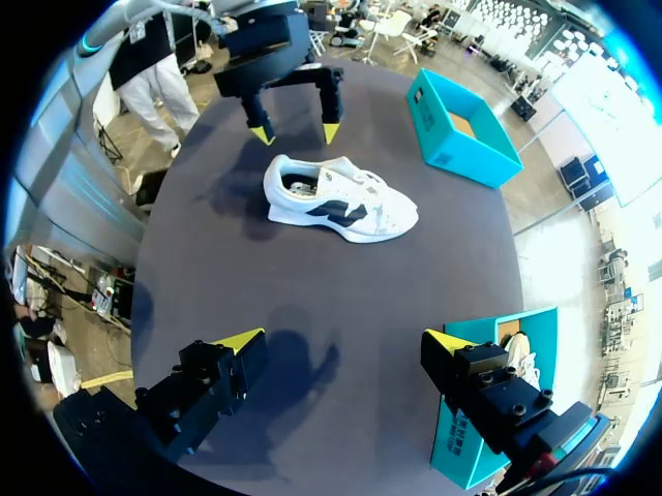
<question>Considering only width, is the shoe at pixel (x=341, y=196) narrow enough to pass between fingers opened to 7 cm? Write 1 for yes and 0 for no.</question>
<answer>0</answer>
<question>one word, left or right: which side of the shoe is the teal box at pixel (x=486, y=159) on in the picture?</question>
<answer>right</answer>
